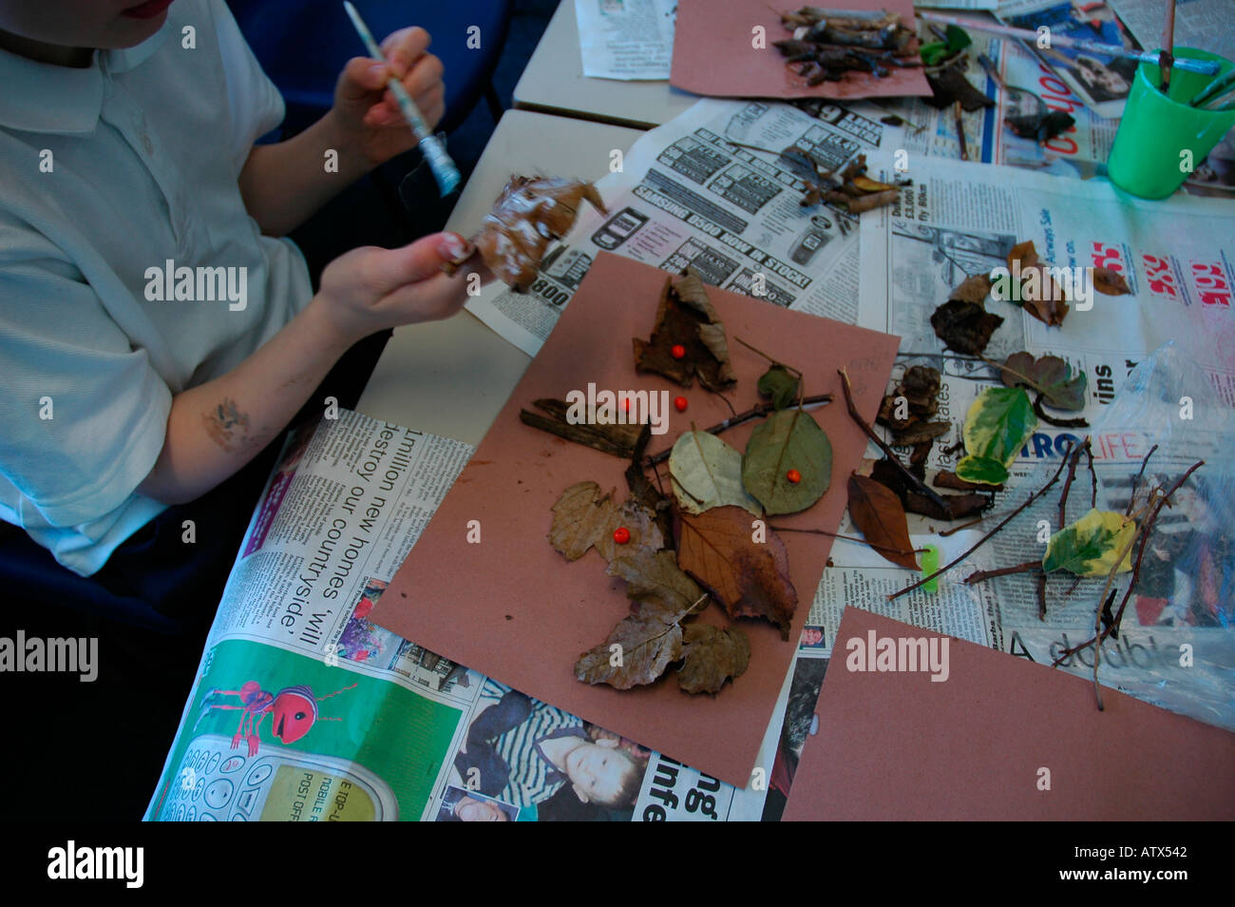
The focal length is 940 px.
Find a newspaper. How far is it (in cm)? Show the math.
Position in the image: (378, 687)
Edge pixels: (230, 588), (758, 816)
Apparent size = sqrt((758 - 230)^2 + (816 - 588)^2) = 575 px
True size ≈ 37.2 cm
Depth = focal length * true size / apparent size = 940 * 37.2 / 575 = 60.8 cm
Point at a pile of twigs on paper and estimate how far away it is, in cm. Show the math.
Position in the image: (846, 44)
Edge pixels: (774, 41), (917, 45)
Apparent size = sqrt((917 - 774)^2 + (45 - 41)^2) = 143 px
True size ≈ 13.4 cm
Depth = focal length * true size / apparent size = 940 * 13.4 / 143 = 88.1 cm
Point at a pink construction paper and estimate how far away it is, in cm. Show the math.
Position in the image: (577, 601)
Edge pixels: (503, 683), (777, 308)
Apparent size = sqrt((777 - 503)^2 + (683 - 308)^2) = 464 px
True size ≈ 31.9 cm
Depth = focal length * true size / apparent size = 940 * 31.9 / 464 = 64.6 cm
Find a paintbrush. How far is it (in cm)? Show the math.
Position in the image: (1067, 42)
Edge pixels: (914, 12), (1215, 69)
Apparent size = sqrt((1215 - 914)^2 + (69 - 12)^2) = 306 px
True size ≈ 26.0 cm
Depth = focal length * true size / apparent size = 940 * 26.0 / 306 = 79.9 cm
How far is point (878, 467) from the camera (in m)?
0.691
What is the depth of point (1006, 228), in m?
0.811
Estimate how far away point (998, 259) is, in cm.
79.3
